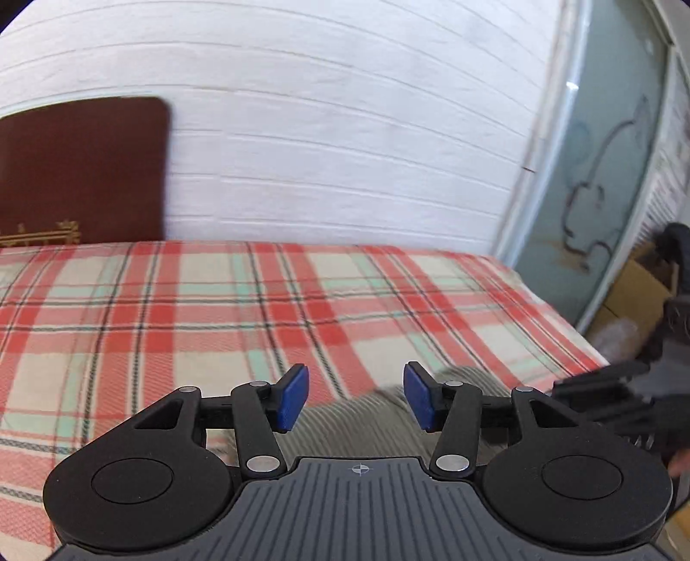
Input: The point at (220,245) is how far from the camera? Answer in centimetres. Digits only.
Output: 49.9
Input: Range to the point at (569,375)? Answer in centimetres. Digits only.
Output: 41.4
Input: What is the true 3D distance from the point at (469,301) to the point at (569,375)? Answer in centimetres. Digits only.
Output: 21.7
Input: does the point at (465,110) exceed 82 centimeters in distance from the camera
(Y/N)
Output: N
